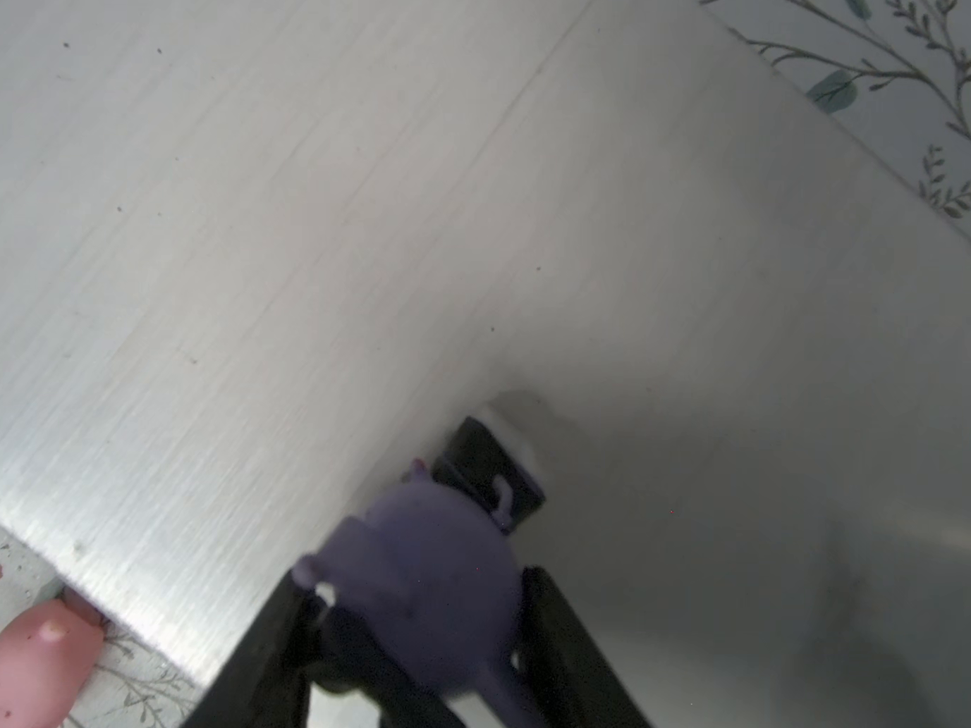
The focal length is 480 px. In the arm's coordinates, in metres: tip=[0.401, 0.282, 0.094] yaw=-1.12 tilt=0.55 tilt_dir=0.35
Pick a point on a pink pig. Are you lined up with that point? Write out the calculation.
Pink pig: pixel (8, 707)
Spot straight below the gripper: (413, 593)
Offset right in the picture ≈ -0.117 m
Offset up in the picture ≈ -0.054 m
Picture right, in the arm's axes = (cos(yaw), sin(yaw)) = (cos(-1.12), sin(-1.12)) = (0.436, -0.900)
Picture up, in the arm's axes = (-sin(yaw), cos(yaw)) = (0.900, 0.436)
Move = offset right · picture right + offset up · picture up = -0.117 · (0.436, -0.900) + (-0.054) · (0.900, 0.436) = (-0.100, 0.082) m
Target = tip + move = (0.401, 0.282) + (-0.100, 0.082) = (0.301, 0.364) m
Length of the move = √((-0.100)² + 0.082²) = 0.129 m
Lined up (within 0.02 m)? 0.129 ≥ 0.02, so no
